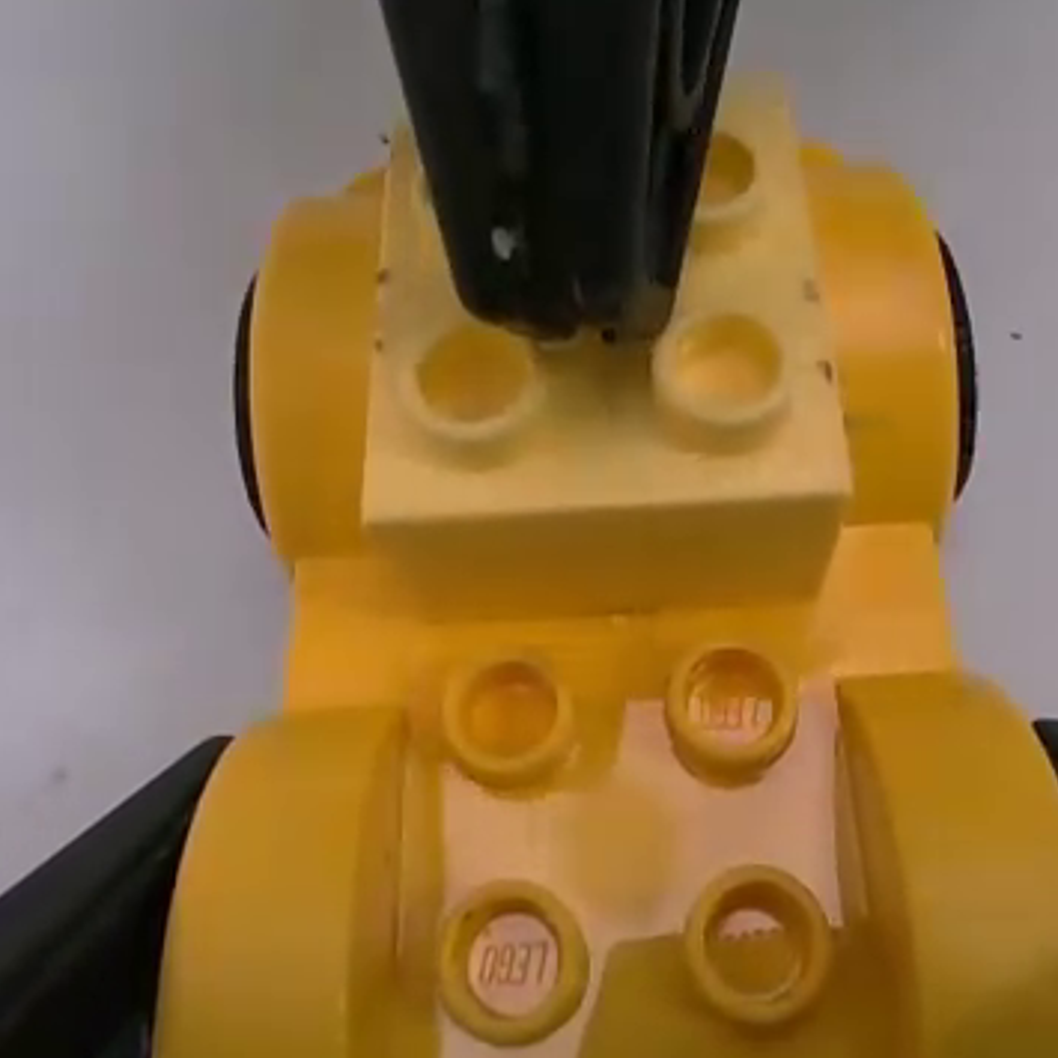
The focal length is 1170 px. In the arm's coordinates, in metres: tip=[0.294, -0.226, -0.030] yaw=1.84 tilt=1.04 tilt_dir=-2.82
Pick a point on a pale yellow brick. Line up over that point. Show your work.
Pale yellow brick: at (606, 487)
Spot straight below the gripper: (636, 797)
Offset right in the image ≈ 0.000 m
Offset up in the image ≈ 0.012 m
Image right, in the arm's axes = (cos(yaw), sin(yaw)) = (cos(1.84), sin(1.84)) = (-0.266, 0.964)
Image up, in the arm's axes = (-sin(yaw), cos(yaw)) = (-0.964, -0.266)
Move = offset right × image right + offset up × image up = 0.000 × (-0.266, 0.964) + 0.012 × (-0.964, -0.266) = (-0.012, -0.003) m
Target = tip + move = (0.294, -0.226) + (-0.012, -0.003) = (0.282, -0.229) m
Length of the move = √((-0.012)² + (-0.003)²) = 0.012 m
Already lined up (within 0.02 m)? 0.012 < 0.02, so yes
